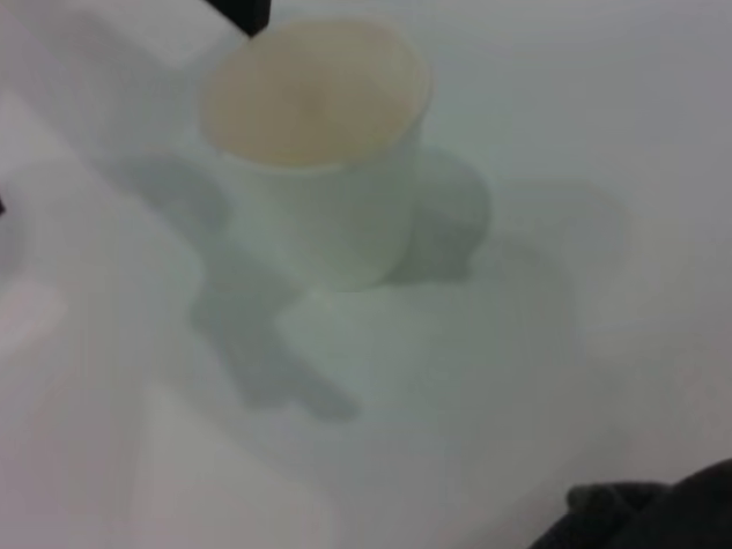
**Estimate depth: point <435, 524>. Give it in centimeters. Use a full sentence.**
Point <435, 524> is at a depth of 23.2 centimeters.

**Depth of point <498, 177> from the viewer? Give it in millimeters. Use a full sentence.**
From the viewpoint of this photo, point <498, 177> is 307 millimeters away.

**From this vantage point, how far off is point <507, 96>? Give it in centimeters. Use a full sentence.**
The z-distance from the camera to point <507, 96> is 33.3 centimeters.

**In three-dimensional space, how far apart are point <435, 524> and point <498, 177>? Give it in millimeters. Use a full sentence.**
Going straight from point <435, 524> to point <498, 177> covers 150 millimeters.

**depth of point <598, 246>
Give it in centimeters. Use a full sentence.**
From the viewpoint of this photo, point <598, 246> is 28.2 centimeters away.

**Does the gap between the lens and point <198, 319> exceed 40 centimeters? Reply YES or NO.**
NO

